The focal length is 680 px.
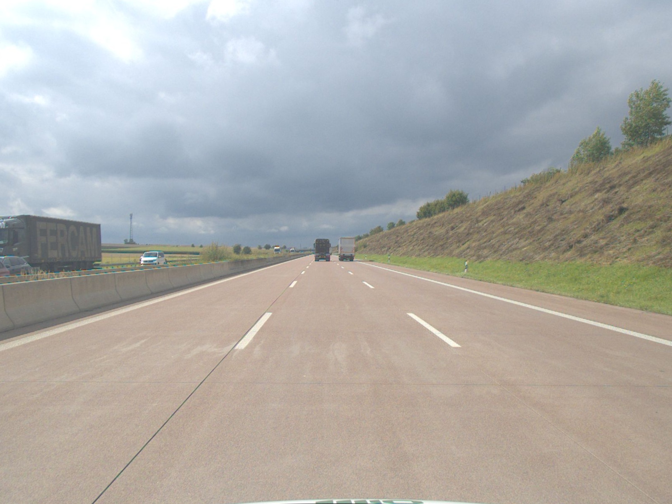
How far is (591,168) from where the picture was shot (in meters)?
65.5

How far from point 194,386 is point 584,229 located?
39.8 m

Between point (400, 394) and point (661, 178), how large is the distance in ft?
134

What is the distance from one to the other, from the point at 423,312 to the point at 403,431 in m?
11.6

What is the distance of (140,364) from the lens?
918cm

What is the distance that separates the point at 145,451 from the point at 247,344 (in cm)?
591

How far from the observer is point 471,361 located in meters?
9.63

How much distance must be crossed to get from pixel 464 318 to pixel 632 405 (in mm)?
8821

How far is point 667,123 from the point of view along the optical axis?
63777 mm

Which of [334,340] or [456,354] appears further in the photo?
[334,340]

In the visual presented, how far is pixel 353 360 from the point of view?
9539 millimetres

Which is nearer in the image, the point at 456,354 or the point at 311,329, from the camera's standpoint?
the point at 456,354

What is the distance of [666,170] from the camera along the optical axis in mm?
43245

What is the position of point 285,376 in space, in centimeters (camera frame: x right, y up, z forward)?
(-62, -146, 840)

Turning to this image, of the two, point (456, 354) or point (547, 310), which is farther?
point (547, 310)

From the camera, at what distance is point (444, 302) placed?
20435mm

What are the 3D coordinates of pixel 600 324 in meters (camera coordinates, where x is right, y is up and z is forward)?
(5.72, -1.49, 14.70)

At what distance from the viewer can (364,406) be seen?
678 centimetres

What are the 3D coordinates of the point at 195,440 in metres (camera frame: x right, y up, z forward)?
(-1.16, -1.48, 5.61)

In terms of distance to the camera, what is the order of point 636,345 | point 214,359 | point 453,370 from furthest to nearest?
point 636,345 → point 214,359 → point 453,370

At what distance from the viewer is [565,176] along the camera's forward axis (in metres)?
72.8

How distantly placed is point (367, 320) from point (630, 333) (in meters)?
5.35

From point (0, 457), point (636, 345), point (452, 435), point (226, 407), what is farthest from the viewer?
point (636, 345)
